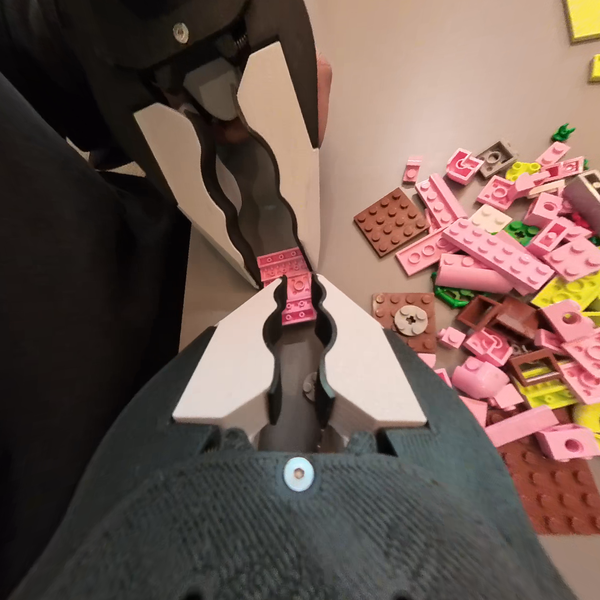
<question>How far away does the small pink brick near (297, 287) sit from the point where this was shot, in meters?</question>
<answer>0.152 meters.</answer>
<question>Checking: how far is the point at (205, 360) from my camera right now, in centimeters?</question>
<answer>8.0 centimeters.</answer>
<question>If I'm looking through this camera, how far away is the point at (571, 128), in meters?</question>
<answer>0.137 meters.</answer>
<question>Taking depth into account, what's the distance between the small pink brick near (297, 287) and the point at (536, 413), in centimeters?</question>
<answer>12.5 centimeters.</answer>
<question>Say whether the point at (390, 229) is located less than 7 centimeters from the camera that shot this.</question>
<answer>No.</answer>
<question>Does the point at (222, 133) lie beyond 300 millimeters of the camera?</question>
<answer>No.</answer>
